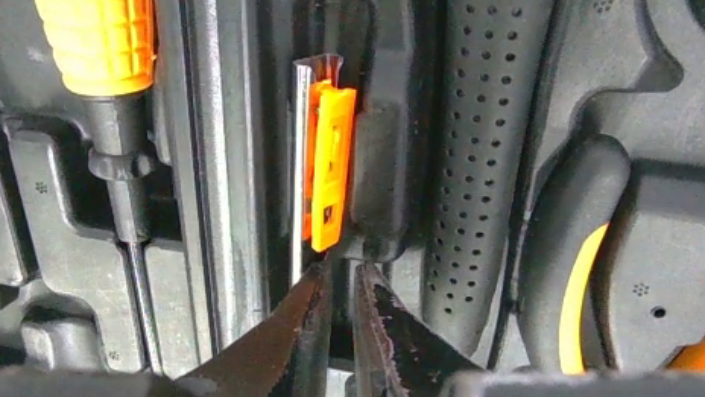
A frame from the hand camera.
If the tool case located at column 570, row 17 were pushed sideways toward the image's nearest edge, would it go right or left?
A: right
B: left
A
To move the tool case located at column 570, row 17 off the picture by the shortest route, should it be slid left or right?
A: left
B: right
B
